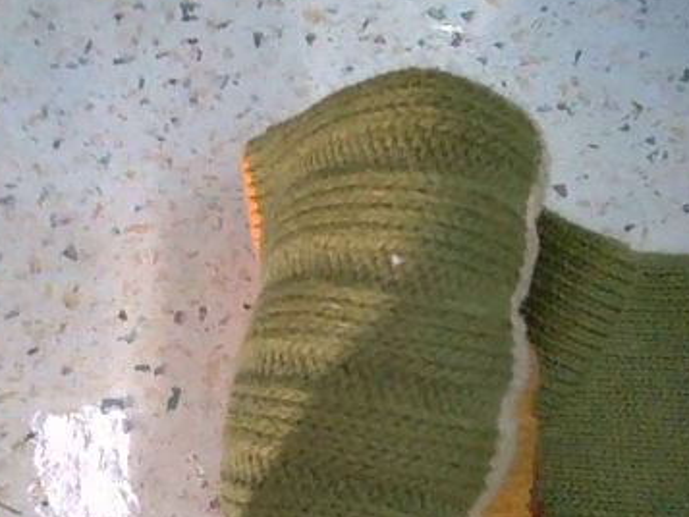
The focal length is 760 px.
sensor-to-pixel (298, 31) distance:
161 millimetres.
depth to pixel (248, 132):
151 millimetres.
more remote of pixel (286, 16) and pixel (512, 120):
Pixel (286, 16).
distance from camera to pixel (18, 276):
141 millimetres.
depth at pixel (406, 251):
83 millimetres.
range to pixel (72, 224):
145 millimetres.
